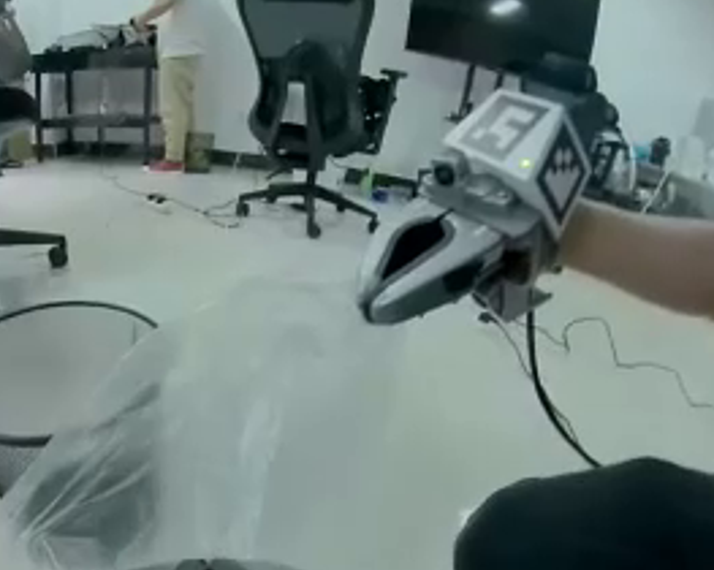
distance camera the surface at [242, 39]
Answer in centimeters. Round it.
I'd estimate 278 centimeters.
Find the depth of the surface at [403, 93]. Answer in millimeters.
Estimated at 2954 millimeters.
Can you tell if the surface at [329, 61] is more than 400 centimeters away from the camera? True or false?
False.
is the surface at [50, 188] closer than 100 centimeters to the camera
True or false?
False.
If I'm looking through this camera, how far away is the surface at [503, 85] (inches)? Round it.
Maybe 114 inches.
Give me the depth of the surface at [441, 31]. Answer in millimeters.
Estimated at 2646 millimeters.
